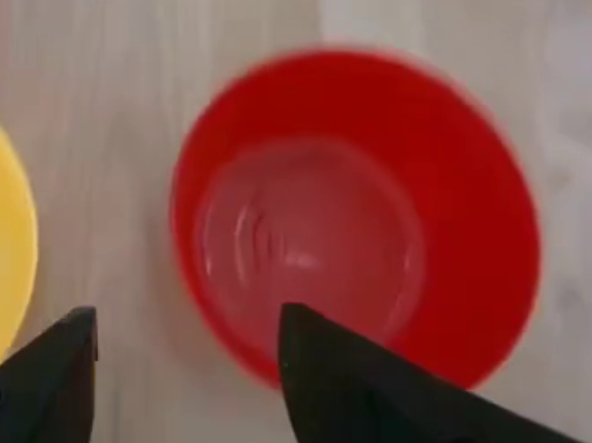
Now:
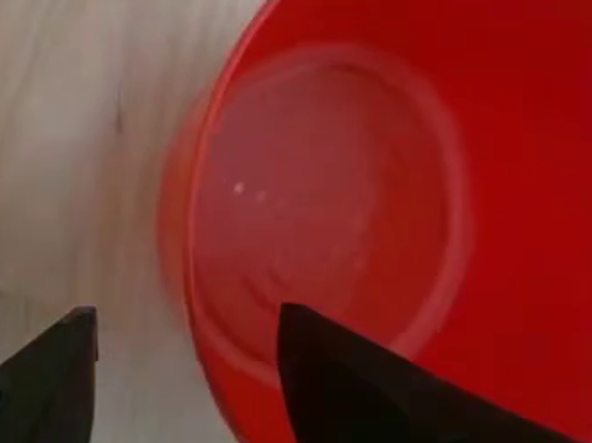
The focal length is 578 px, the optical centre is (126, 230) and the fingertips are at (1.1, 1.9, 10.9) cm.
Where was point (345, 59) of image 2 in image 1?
[286, 146]
